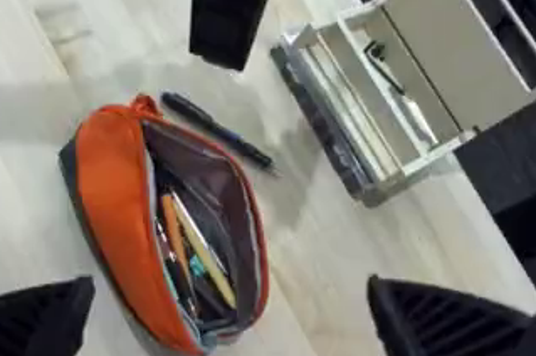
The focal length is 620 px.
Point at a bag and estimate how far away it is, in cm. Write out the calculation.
Pixel: (162, 195)
Endpoints: (112, 106), (235, 335)
Span in pixels = √((235 − 112)² + (335 − 106)²) = 260 px
Real span ≈ 21.3 cm
Depth = focal length × real span / span in pixels = 620 × 21.3 / 260 = 50.8 cm
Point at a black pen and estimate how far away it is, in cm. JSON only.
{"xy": [177, 101], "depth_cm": 60.4}
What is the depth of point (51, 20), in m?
0.589
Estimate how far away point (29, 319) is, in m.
0.152
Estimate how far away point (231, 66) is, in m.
0.394
